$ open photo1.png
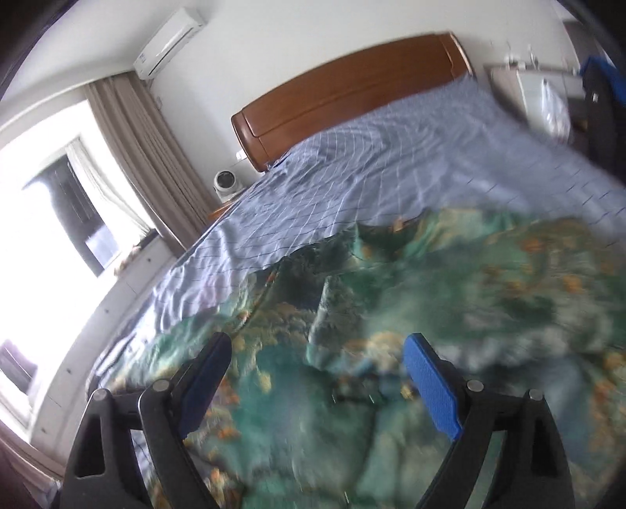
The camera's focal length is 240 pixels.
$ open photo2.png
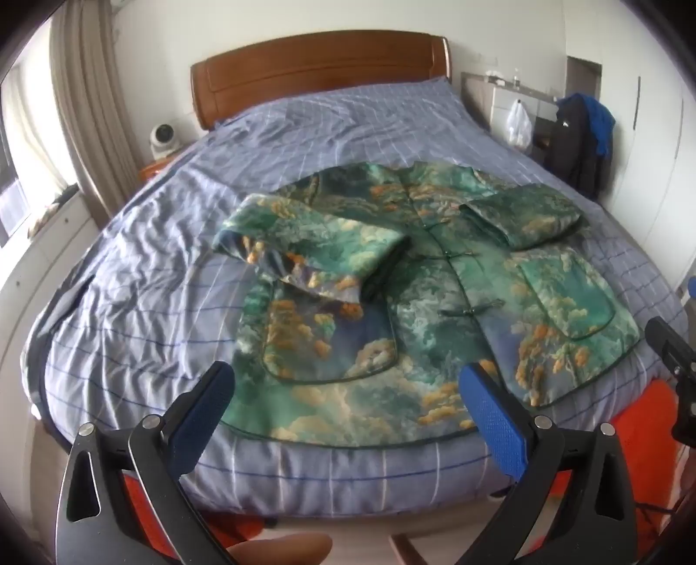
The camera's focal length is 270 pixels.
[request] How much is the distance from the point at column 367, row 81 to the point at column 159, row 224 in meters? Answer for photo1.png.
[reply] 2.00
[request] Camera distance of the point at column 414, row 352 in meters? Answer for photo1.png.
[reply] 0.10
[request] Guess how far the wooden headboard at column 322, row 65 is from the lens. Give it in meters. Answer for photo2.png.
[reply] 1.32
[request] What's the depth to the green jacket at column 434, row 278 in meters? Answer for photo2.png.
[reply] 0.31
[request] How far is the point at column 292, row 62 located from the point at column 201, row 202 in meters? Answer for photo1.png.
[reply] 1.54
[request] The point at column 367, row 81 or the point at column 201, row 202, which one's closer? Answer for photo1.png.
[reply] point at column 367, row 81
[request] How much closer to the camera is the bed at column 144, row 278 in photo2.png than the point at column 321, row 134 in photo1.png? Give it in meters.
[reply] 0.95
